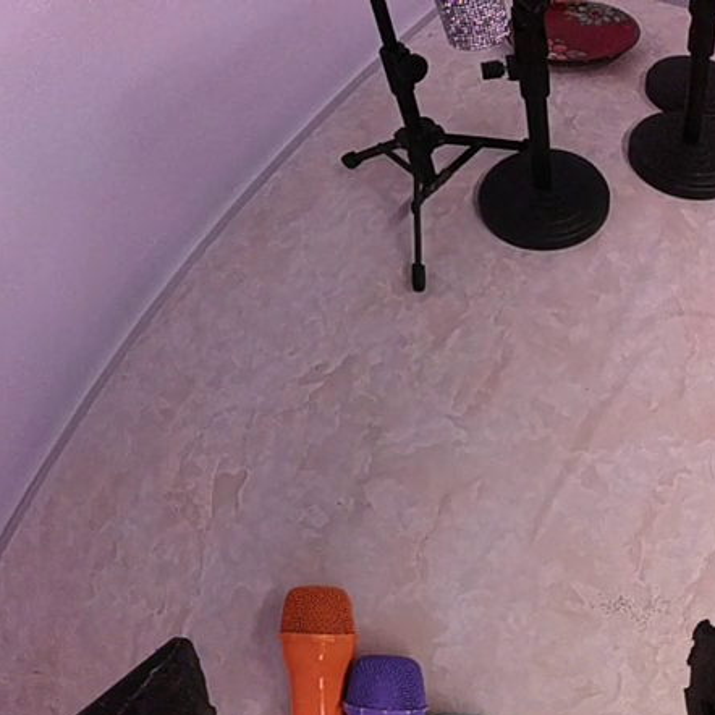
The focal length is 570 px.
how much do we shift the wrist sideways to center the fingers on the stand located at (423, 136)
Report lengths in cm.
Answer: Looks like 1.3 cm left.
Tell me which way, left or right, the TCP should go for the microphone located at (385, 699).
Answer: I'd say left.
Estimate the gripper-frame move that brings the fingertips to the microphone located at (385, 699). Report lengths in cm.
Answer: Go 3.0 cm left, 18.9 cm down and 11.6 cm forward.
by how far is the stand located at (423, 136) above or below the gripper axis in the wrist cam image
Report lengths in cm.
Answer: A correction of 8.1 cm up.
